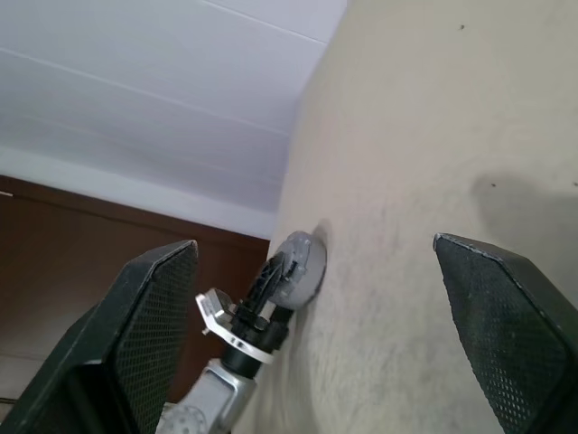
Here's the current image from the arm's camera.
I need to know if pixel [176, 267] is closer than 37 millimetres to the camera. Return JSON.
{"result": false}
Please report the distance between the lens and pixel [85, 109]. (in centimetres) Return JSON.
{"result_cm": 95.4}
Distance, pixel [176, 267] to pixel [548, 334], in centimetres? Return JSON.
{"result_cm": 7.6}
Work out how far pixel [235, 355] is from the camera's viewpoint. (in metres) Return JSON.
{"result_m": 0.408}
